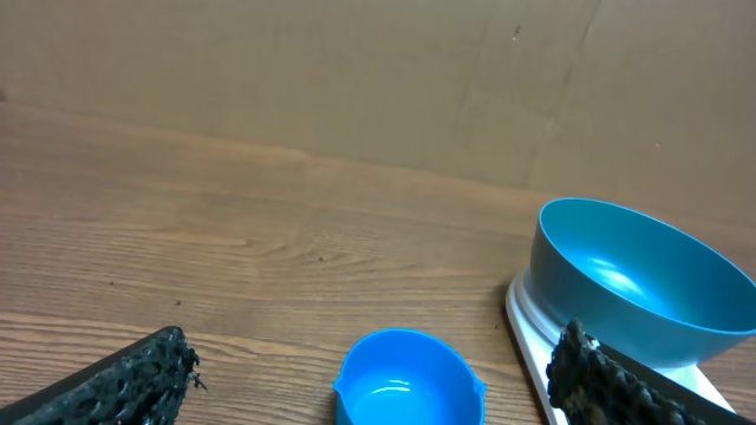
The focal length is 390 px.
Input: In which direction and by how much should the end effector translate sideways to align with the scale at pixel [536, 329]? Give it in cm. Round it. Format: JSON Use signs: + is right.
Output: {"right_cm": 13}
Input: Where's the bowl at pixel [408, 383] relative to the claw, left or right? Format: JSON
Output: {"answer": "right"}
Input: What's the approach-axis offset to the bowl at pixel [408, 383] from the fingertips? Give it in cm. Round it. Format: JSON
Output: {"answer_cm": 12}
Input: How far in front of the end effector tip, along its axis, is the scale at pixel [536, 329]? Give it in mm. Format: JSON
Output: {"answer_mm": 173}
